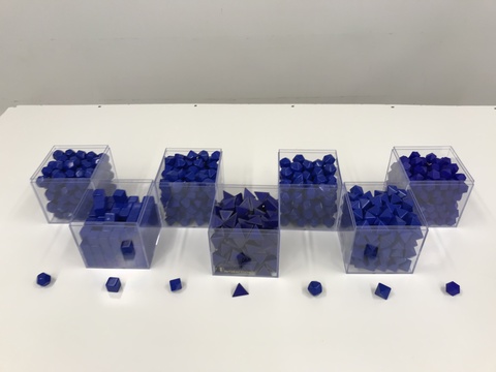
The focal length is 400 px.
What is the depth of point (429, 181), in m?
0.668
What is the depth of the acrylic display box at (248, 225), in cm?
65.7
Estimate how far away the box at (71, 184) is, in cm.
74.1
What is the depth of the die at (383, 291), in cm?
59.2
